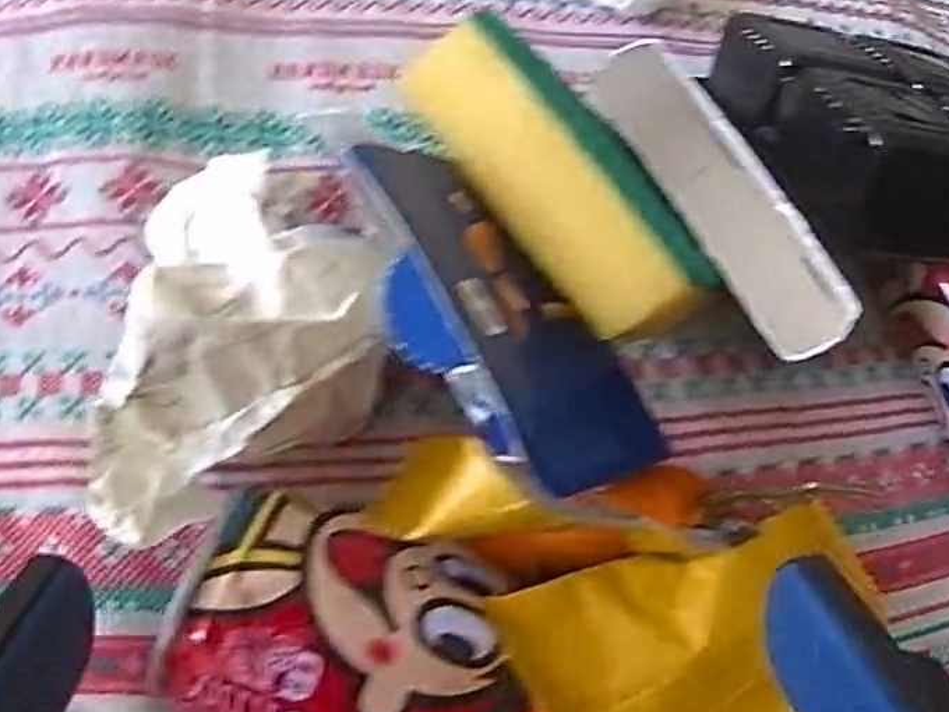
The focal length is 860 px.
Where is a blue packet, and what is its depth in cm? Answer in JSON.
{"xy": [507, 346], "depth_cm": 16.5}
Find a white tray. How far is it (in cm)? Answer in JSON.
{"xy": [723, 200], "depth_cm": 19.8}
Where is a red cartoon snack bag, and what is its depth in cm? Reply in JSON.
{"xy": [353, 654], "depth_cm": 14.4}
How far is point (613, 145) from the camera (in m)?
0.193
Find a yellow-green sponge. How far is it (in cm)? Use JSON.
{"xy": [556, 179], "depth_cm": 19.0}
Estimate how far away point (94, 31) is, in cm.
24.2
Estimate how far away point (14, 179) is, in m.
0.218
